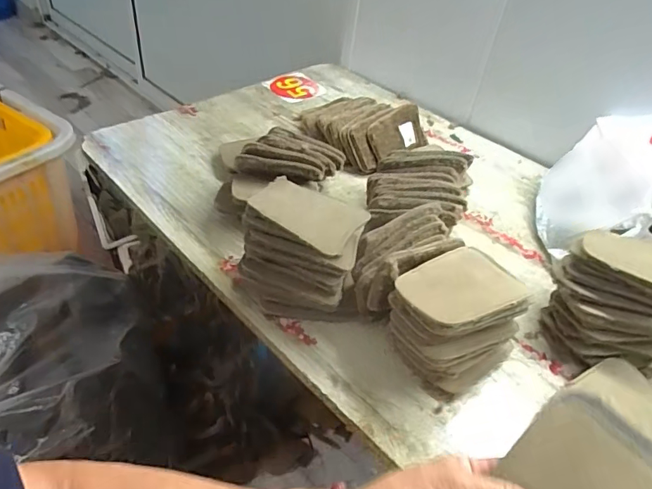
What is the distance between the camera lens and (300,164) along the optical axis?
0.645 metres

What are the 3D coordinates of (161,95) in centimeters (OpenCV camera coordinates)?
(-80.2, -72.6, 232.7)

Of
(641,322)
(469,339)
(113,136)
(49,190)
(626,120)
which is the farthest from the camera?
(49,190)

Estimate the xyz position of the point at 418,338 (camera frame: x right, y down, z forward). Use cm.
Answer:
(8.7, 9.0, 46.8)

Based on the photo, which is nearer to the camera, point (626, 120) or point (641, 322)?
point (641, 322)

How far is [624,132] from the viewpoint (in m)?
0.709

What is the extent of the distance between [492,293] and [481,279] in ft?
0.074

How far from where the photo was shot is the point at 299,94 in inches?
40.45

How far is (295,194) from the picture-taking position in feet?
1.786

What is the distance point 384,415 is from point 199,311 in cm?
64.9

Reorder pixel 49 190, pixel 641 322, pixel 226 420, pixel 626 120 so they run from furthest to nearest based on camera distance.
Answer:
1. pixel 49 190
2. pixel 226 420
3. pixel 626 120
4. pixel 641 322

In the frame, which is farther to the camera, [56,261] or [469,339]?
[56,261]

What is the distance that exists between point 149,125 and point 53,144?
1.222ft

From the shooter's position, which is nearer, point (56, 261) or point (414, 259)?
point (414, 259)

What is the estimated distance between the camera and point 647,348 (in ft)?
1.806

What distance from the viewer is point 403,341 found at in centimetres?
49.7

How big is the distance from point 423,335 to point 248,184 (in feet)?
1.042

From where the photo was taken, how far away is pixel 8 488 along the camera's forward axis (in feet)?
0.818

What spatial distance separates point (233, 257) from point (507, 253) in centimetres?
37.6

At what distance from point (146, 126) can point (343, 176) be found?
1.168 ft

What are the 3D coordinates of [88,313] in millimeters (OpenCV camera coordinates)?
(-446, 130, 889)

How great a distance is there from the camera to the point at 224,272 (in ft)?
1.973

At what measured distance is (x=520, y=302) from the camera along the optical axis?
46.3cm
